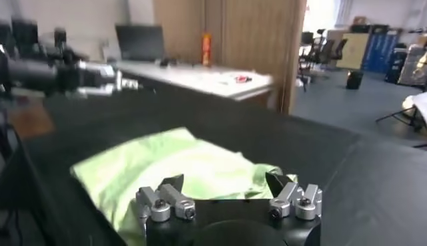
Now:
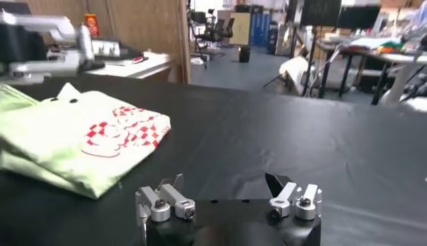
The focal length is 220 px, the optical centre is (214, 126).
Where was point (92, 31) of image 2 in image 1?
[204, 49]
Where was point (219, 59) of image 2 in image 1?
[322, 83]
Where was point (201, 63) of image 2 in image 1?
[301, 85]
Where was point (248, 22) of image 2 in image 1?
[365, 44]
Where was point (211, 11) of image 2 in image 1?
[321, 31]
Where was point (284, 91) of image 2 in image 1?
[407, 131]
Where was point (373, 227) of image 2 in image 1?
out of view
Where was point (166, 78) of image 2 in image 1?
[265, 101]
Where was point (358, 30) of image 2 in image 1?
out of view
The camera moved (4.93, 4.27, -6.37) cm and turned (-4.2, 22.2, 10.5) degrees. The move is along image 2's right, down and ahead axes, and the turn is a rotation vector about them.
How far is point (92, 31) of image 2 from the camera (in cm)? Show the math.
In image 1: (204, 49)
Lens distortion: small
With the camera's turn undone = (204, 49) rotated by (4.2, -22.2, -10.5) degrees = (92, 32)
Shift in y = 32 - 31 = 1 px, too small to triangulate
Depth: about 137.6 cm
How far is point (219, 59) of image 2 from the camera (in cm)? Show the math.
In image 1: (322, 83)
Lens distortion: small
With the camera's turn undone = (322, 83) rotated by (4.2, -22.2, -10.5) degrees = (221, 61)
Shift in x = 221 - 219 = 2 px, too small to triangulate
Depth: about 536.6 cm
